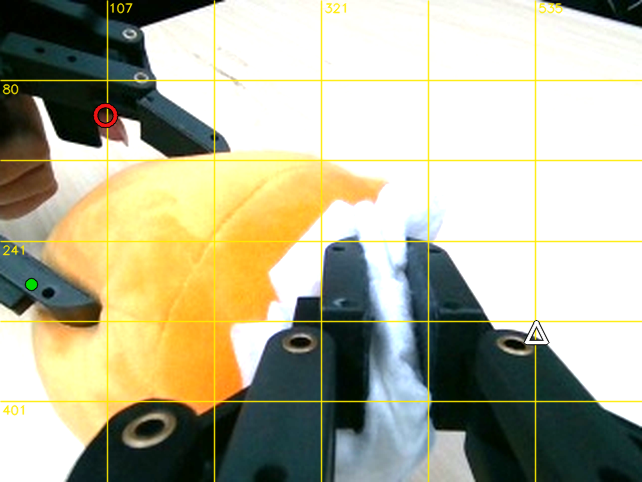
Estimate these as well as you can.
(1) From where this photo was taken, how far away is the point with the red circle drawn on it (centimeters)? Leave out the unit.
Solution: 18.6
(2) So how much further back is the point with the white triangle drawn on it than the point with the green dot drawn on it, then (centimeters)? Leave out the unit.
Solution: 6.7
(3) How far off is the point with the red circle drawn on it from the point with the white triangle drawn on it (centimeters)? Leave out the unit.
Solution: 21.4
